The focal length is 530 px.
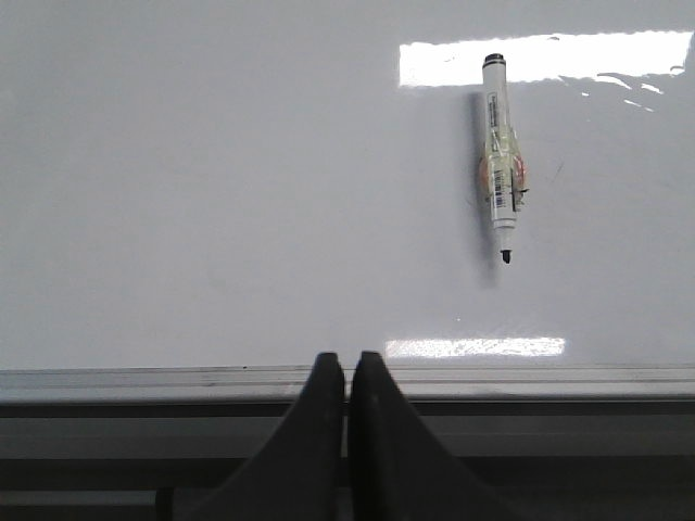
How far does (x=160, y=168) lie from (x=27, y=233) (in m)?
0.09

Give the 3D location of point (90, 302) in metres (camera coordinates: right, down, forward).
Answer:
(-0.162, 0.040, 0.339)

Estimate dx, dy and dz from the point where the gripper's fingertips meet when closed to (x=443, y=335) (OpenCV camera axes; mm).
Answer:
(59, 27, 215)

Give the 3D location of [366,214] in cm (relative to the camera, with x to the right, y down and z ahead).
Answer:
(1.2, -1.6, 35.4)

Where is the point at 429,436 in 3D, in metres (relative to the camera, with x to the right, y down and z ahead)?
(0.012, 0.029, 0.080)

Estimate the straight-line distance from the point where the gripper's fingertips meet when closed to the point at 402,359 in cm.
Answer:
21.8

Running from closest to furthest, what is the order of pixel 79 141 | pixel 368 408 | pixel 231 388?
pixel 368 408 → pixel 231 388 → pixel 79 141

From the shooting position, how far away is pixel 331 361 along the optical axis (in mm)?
110

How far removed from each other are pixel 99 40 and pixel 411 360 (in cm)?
31.6

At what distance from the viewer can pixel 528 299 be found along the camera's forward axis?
13.25 inches

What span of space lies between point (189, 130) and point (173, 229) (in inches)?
2.83

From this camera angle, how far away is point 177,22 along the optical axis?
397mm

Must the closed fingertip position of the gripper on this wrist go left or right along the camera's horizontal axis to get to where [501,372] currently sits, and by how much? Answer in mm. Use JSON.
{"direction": "right", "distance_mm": 93}

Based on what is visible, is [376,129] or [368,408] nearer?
[368,408]

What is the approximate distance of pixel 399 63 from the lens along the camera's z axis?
38.5 centimetres

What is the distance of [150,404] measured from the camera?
0.32 m

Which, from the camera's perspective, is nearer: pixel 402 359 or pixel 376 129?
pixel 402 359

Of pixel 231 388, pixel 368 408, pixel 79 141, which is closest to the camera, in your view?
pixel 368 408

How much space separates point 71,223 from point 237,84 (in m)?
0.15

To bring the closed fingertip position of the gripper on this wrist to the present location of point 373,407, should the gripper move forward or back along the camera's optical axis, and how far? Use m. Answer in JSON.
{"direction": "back", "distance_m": 0.027}

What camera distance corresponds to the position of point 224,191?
359 millimetres

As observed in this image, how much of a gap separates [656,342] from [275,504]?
33.0cm

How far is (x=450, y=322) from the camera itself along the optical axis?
334 millimetres

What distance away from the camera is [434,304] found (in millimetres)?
337

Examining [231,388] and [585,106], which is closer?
[231,388]

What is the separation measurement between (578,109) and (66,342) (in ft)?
1.21

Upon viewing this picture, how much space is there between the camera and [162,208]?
35.6 cm
